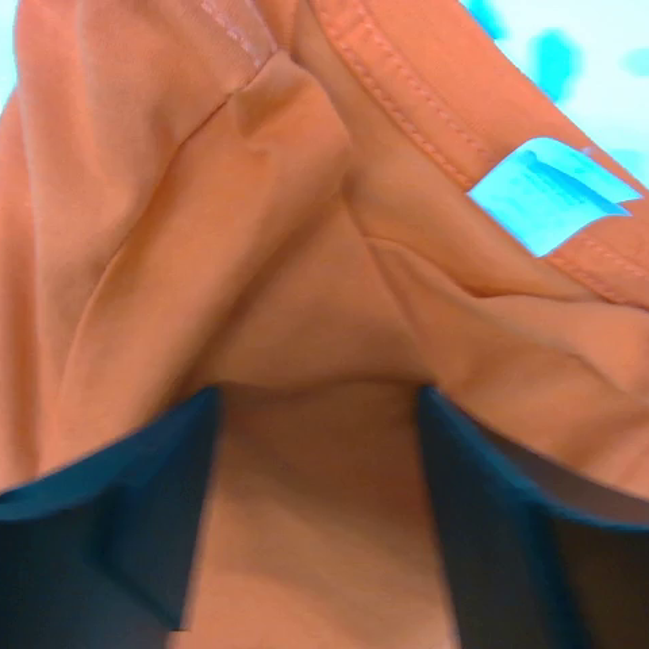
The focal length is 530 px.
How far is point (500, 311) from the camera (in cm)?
13.7
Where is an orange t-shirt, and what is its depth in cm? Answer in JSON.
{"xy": [218, 189], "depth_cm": 12.4}
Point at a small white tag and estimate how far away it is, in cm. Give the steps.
Position in the image: (548, 189)
Endpoints: (518, 238), (589, 158)
Size in the image = sqrt((589 - 518)^2 + (238 - 158)^2) = 107 px
True size: about 2.6 cm
Depth = focal length * true size / size in the image = 530 * 2.6 / 107 = 12.9 cm
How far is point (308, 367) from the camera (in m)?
0.136
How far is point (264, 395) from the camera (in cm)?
14.0
